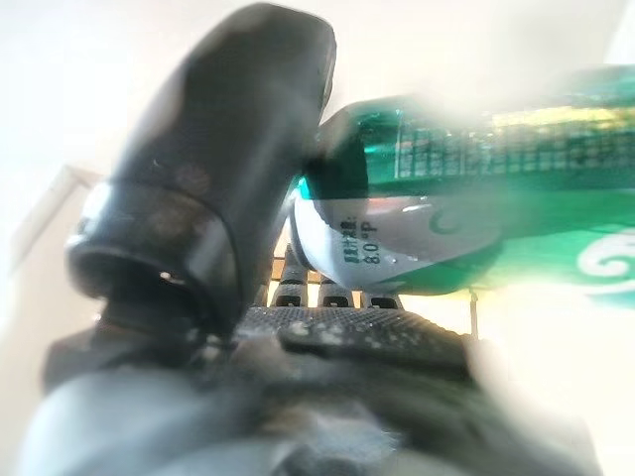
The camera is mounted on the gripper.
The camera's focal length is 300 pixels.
Q1. So is pixel 180,323 further from the camera than 4 centimetres, would you say? True or false?
A1. true

Q2. Distance of pixel 167,262 from the lens? A rough figure will do. Say it as you would aloud.
A2. five centimetres

